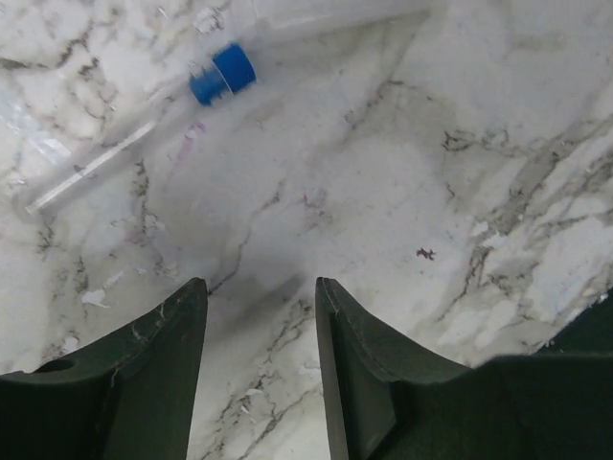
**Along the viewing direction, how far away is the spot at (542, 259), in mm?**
198

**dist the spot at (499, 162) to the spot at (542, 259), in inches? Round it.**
2

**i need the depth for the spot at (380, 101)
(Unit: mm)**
151

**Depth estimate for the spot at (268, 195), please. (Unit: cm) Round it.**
15

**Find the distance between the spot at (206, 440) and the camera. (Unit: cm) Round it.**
18

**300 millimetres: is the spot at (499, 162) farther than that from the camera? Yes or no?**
no

